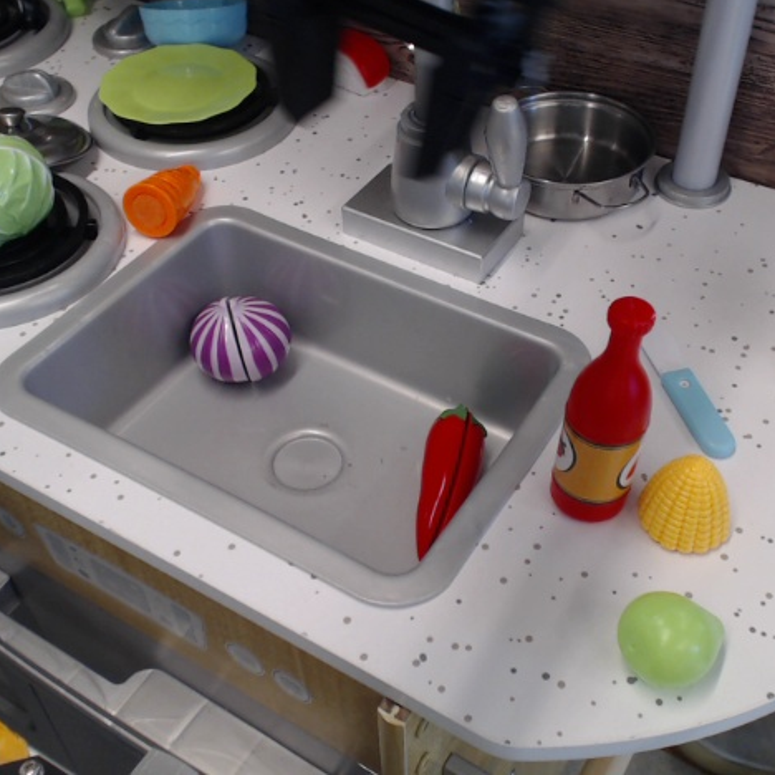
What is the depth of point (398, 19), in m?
0.300
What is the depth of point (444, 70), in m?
0.291
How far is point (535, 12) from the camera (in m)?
0.280
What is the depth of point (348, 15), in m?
0.308
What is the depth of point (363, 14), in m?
0.305
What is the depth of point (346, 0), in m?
0.305
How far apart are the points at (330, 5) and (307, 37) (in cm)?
1.3
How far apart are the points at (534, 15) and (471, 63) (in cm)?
2.2
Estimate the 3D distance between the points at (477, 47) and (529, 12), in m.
0.017
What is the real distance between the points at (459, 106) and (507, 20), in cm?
2.7
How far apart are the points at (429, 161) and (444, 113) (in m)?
0.018
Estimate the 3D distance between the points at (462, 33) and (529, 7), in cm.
2.0
